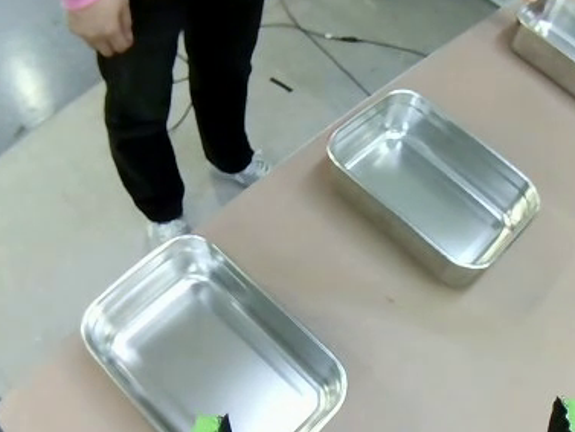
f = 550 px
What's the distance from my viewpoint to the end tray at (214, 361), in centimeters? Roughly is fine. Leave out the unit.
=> 43
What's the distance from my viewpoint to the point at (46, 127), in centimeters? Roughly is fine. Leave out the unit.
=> 172
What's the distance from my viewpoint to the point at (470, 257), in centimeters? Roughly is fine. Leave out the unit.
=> 50
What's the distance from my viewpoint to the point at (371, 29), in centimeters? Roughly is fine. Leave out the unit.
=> 201
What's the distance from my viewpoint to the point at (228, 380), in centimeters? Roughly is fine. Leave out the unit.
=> 43
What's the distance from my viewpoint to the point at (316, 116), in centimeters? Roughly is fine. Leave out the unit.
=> 177
